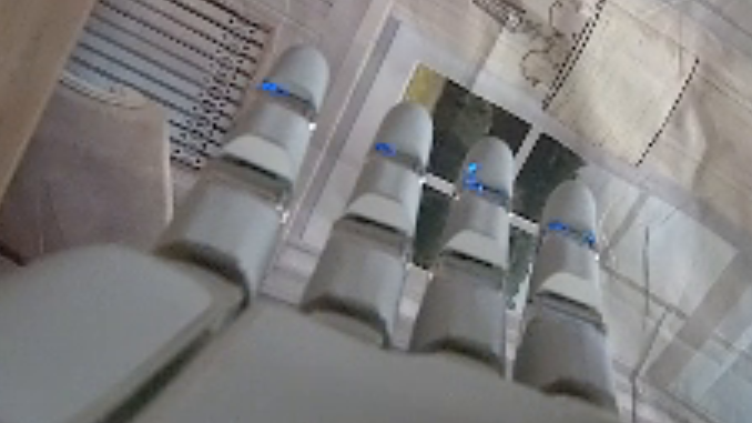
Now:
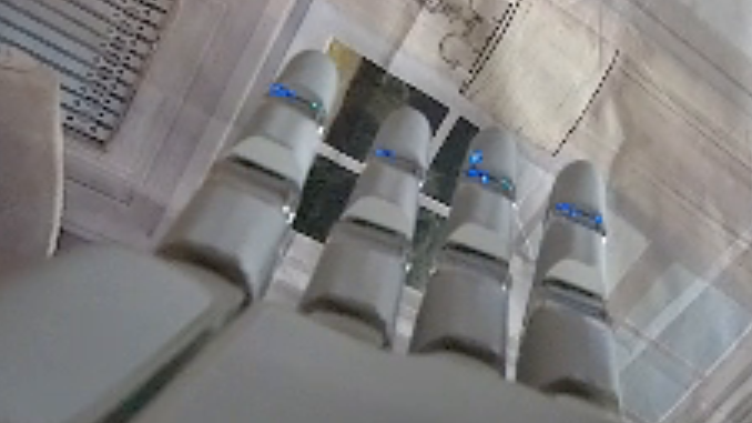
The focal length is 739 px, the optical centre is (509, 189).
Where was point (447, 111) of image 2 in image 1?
[529, 128]
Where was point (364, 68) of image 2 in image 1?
[448, 89]
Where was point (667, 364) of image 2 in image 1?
out of view
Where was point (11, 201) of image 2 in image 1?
[126, 231]
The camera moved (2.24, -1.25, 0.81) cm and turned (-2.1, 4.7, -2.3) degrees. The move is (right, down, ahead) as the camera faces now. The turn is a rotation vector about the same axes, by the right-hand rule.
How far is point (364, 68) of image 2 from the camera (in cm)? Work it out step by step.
In image 1: (448, 89)
Lens distortion: small, but non-square pixels can throw off triangulation
Depth ~ 65.8 cm
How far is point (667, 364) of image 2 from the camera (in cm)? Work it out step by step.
In image 1: out of view, so can't triangulate
Depth ~ 79.9 cm
